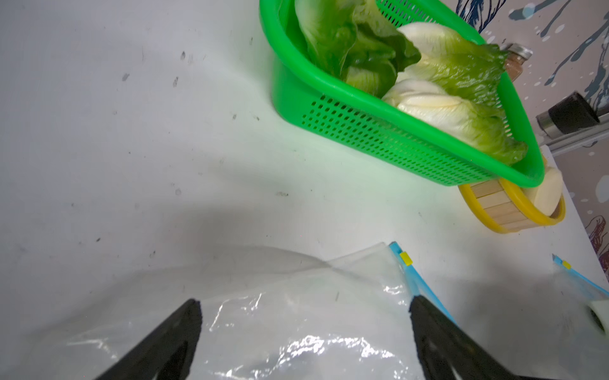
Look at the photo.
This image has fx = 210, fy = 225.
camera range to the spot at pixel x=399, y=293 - 234 millimeters
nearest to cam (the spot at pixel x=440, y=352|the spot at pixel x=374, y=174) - The spot at pixel x=440, y=352
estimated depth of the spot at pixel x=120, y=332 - 138 millimeters
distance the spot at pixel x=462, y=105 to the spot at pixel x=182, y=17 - 329 millimeters
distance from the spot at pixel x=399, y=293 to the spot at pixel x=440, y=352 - 175 millimeters
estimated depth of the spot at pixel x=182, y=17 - 245 millimeters
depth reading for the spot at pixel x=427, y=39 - 289 millimeters
